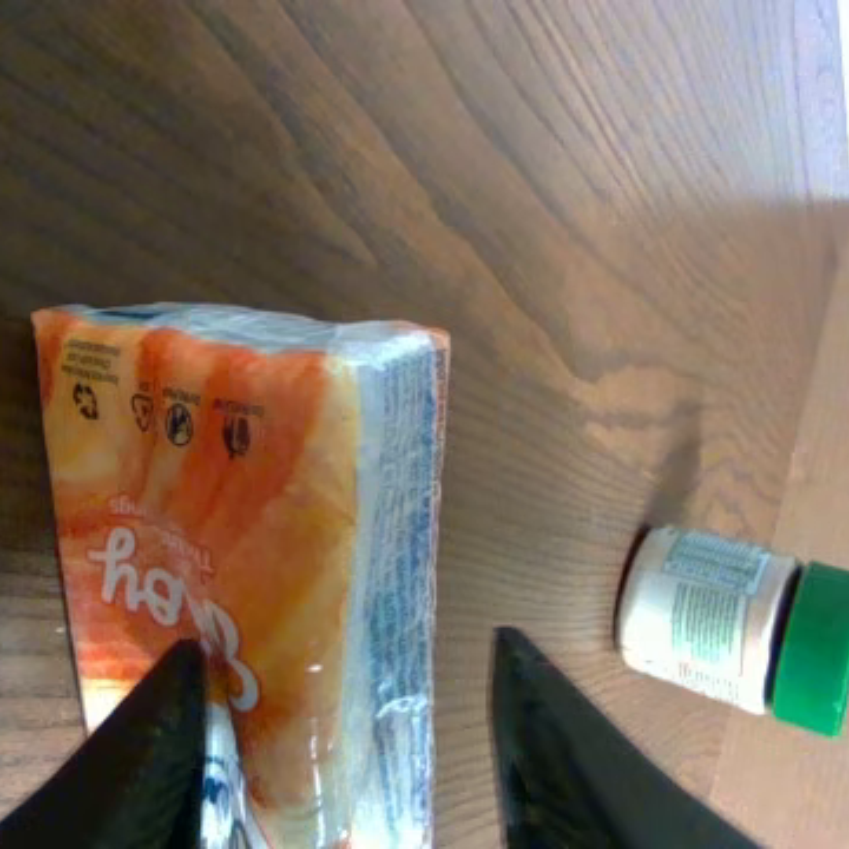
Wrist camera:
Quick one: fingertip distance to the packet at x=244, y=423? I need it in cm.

4.0 centimetres.

